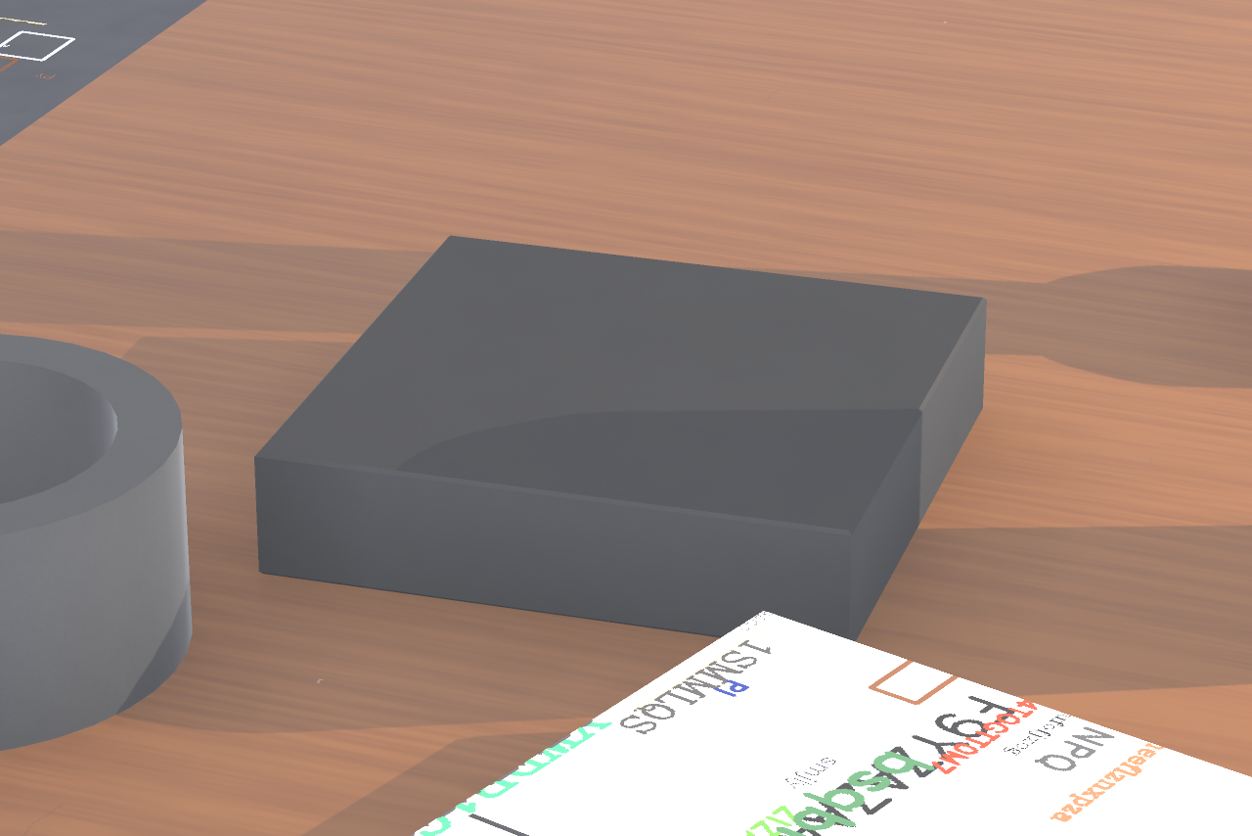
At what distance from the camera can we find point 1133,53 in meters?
1.247

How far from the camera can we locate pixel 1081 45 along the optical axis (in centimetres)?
125.3

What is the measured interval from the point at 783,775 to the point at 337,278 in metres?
0.316

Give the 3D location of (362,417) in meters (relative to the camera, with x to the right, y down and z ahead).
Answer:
(-0.058, 0.000, 0.955)

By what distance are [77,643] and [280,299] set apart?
0.729 ft

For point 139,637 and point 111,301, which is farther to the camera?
point 111,301

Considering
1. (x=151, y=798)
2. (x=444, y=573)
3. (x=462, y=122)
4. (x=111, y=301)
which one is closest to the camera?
(x=151, y=798)

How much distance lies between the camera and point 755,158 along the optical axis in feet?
3.852

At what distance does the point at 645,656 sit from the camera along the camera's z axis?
3.008 ft

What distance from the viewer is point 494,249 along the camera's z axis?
1041mm

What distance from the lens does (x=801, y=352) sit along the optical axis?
0.986 meters

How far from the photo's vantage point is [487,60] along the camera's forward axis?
1.243 metres

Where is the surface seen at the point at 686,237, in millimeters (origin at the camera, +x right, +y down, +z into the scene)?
(15, -46, 1124)

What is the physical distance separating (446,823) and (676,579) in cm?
13.2

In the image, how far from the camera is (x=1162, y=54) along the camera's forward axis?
49.07 inches

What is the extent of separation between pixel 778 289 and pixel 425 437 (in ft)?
0.370

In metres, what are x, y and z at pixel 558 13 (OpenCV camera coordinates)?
(-0.020, -0.118, 1.279)

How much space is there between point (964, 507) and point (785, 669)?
0.441 feet

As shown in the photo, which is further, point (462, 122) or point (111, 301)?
point (462, 122)

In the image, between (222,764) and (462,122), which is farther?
(462,122)

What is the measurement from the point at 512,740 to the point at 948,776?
0.106 meters

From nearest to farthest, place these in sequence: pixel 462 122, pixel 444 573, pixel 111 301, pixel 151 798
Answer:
pixel 151 798
pixel 444 573
pixel 111 301
pixel 462 122

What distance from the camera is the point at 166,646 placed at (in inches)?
35.64
